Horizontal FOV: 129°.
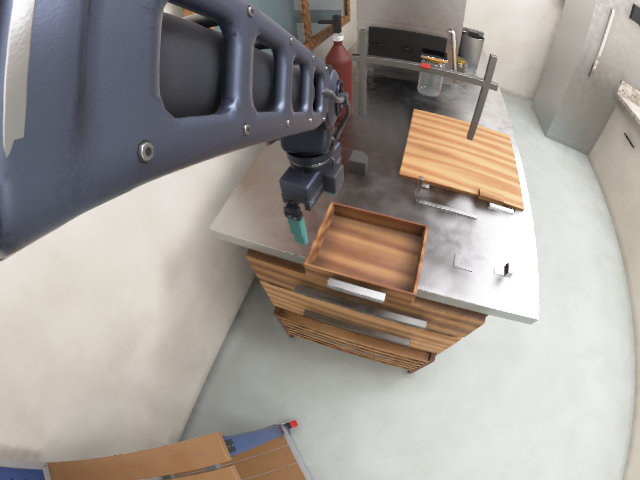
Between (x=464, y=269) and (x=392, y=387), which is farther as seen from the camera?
(x=392, y=387)

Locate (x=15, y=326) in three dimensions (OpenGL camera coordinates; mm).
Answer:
(-679, -193, -348)

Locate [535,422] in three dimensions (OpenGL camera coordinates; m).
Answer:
(1.122, -0.950, -0.960)

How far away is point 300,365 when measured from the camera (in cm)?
128.5

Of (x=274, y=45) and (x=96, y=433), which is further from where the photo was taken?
(x=96, y=433)

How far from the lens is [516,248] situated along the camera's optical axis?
636 mm

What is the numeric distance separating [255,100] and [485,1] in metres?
3.640

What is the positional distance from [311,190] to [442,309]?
46.2 cm

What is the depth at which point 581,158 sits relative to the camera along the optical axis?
2031mm

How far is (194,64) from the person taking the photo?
0.260 ft

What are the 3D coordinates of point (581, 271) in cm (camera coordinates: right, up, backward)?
(182.9, -22.0, -138.7)

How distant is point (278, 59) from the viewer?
0.138 meters

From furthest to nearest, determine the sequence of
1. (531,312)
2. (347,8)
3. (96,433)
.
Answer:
(347,8) → (96,433) → (531,312)

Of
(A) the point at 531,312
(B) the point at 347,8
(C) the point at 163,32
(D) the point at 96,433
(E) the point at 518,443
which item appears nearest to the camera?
(C) the point at 163,32

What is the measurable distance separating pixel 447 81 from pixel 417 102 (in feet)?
0.973

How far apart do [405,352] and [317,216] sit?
2.006 feet

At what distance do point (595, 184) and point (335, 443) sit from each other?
311.5 centimetres

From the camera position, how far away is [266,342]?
4.455 feet

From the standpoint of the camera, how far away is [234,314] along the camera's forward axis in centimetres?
143.3

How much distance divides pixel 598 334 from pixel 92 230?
2517mm

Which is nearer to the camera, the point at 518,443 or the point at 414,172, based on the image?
the point at 414,172

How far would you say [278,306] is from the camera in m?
1.060

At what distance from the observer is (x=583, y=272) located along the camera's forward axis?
1380 mm
